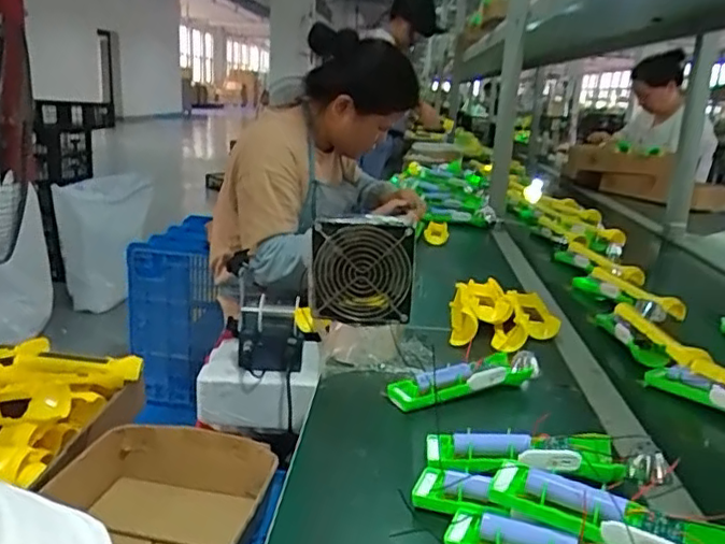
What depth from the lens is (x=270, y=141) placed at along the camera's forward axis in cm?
127.4

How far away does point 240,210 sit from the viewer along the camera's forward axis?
1.292 m

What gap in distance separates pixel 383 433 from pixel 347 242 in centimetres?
24.1

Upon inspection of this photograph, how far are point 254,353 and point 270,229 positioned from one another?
25.5 cm

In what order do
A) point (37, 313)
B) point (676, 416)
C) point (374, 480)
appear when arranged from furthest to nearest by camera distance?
point (37, 313), point (676, 416), point (374, 480)

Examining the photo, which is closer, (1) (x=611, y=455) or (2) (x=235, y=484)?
(1) (x=611, y=455)

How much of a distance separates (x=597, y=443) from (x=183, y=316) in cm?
163.8

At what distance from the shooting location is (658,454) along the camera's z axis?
1.887 feet

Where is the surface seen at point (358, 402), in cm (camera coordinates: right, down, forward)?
(-0.4, 13.9, 69.4)

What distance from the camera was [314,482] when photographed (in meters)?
0.561

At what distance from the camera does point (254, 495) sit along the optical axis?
0.809m

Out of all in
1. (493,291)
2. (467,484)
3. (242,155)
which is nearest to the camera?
(467,484)

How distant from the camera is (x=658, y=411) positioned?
2.608 feet

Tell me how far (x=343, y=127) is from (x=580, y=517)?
1.027 meters

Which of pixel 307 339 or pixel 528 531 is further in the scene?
pixel 307 339

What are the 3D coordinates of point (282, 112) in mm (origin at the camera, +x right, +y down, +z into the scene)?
(-167, -333, 1361)

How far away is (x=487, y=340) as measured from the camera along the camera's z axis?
2.927 feet

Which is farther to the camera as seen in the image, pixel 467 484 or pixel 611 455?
pixel 611 455

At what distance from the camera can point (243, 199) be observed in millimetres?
1264

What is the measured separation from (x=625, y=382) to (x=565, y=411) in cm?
19.9

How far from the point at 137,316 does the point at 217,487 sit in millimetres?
1331

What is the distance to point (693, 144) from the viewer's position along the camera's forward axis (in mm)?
1455

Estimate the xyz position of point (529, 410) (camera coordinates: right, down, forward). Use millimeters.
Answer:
(180, 149, 703)
